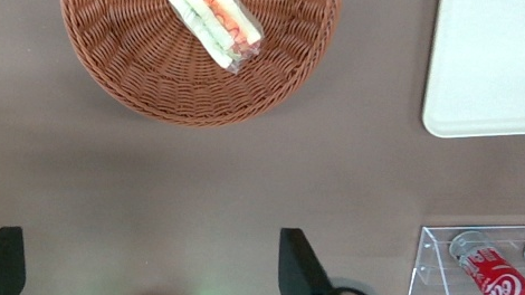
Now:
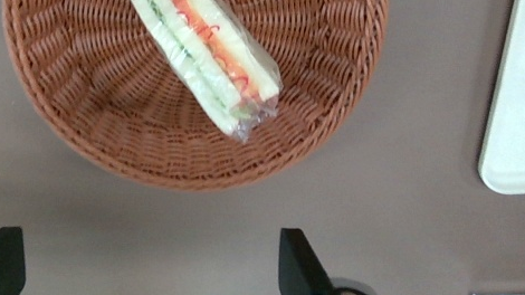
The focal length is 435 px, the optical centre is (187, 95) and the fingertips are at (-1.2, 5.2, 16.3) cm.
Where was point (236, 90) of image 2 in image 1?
[231, 37]
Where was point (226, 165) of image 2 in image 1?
[223, 107]
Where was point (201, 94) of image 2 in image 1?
[206, 41]
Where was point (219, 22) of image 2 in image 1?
out of view
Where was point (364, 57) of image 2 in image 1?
[326, 22]
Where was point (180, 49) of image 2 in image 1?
[191, 11]
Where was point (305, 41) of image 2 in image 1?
[284, 12]
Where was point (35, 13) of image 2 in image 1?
out of view
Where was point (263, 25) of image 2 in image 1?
out of view
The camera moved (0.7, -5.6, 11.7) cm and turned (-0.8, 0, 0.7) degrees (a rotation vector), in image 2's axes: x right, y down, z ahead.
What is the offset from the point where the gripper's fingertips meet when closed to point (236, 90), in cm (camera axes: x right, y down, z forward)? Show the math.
In image 1: (231, 37)
Lens distortion: small
Without the rotation = (231, 37) rotated by (0.8, 0, -0.7) degrees = (230, 30)
Shift in y = 30 − 90 = -60 px
Pixels from centre = 30 − 95 = -65 px
Depth = (focal length × move down − pixels from centre × move ahead) ÷ shift = (435 × (-5.6) − (-65) × 11.7) ÷ (-60) = (-2436 − (-760.5)) ÷ (-60) = -1675.5 ÷ (-60) = 27.9 cm
Right of the camera = (x − centre x) × depth ÷ focal length = (236 − 187) × 27.9 ÷ 435 = 3.1 cm
Down from the camera = (y − centre y) × depth ÷ focal length = (90 − 95) × 27.9 ÷ 435 = -0.3 cm
Offset = (right, down, depth) − fingertips = (3.1, -0.3, 27.9) − (-1.2, 5.2, 16.3) = (4.3, -5.5, 11.6) cm
Between the fingers? no
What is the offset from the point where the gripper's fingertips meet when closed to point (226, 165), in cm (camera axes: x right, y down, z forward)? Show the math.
In image 1: (223, 107)
Lens distortion: small
Without the rotation = (223, 107) rotated by (0.8, 0, -0.7) degrees = (223, 100)
Shift in y = 100 − 165 = -65 px
Pixels from centre = 100 − 95 = 5 px
Depth = (focal length × move down − pixels from centre × move ahead) ÷ shift = (435 × (-5.6) − 5 × 11.7) ÷ (-65) = (-2436 − 58.5) ÷ (-65) = -2494.5 ÷ (-65) = 38.4 cm
Right of the camera = (x − centre x) × depth ÷ focal length = (226 − 187) × 38.4 ÷ 435 = 3.4 cm
Down from the camera = (y − centre y) × depth ÷ focal length = (165 − 95) × 38.4 ÷ 435 = 6.2 cm
Offset = (right, down, depth) − fingertips = (3.4, 6.2, 38.4) − (-1.2, 5.2, 16.3) = (4.6, 1.0, 22.1) cm
Between the fingers? no
